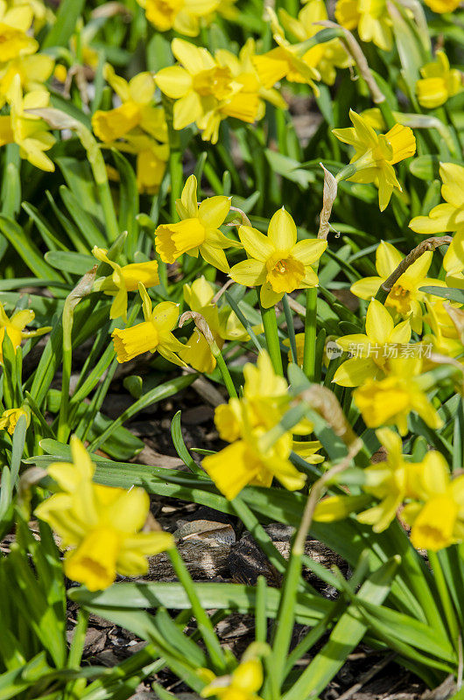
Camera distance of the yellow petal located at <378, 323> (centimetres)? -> approx. 50.5 cm
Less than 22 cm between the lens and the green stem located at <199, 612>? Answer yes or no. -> no
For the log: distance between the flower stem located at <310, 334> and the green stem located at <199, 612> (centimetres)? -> approx. 16.7 cm
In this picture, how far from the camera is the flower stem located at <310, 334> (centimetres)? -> approx. 54.4 cm
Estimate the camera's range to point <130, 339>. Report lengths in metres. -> approx. 0.536 m
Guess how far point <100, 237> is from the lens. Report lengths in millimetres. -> approx. 695 mm
